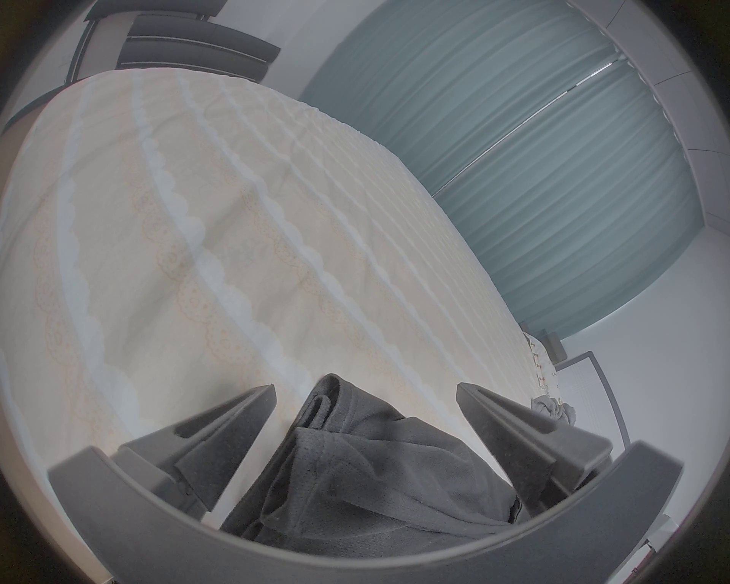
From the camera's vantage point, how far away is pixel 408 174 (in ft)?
3.102

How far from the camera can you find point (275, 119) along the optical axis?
24.9cm

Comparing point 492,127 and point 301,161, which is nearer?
point 301,161

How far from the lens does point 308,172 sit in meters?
0.231

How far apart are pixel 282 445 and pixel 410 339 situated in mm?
154

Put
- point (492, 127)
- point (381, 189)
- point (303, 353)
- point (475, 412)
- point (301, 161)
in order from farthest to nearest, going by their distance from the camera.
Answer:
point (492, 127) > point (381, 189) > point (301, 161) > point (303, 353) > point (475, 412)

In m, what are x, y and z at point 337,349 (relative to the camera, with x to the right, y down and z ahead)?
(-0.019, 0.041, 0.137)

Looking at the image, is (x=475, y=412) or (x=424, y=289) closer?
(x=475, y=412)

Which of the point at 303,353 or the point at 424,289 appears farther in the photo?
the point at 424,289

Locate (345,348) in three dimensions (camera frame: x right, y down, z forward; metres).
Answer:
(-0.014, 0.041, 0.142)

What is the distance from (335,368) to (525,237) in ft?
5.487

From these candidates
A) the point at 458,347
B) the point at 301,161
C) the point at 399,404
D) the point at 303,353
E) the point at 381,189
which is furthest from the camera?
the point at 381,189

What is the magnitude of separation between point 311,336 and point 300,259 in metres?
0.063

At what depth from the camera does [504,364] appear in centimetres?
43.4

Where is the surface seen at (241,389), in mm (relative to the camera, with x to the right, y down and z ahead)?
(-62, 49, 83)

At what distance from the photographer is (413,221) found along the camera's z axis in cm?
43.8

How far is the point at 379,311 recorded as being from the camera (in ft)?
0.620

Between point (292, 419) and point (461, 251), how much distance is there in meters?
0.818

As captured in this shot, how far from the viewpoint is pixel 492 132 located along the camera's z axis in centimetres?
98.0

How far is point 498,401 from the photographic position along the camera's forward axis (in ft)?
0.214

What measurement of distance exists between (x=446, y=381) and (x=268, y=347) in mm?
196

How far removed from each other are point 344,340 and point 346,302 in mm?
35

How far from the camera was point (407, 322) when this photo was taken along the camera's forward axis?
0.697 feet
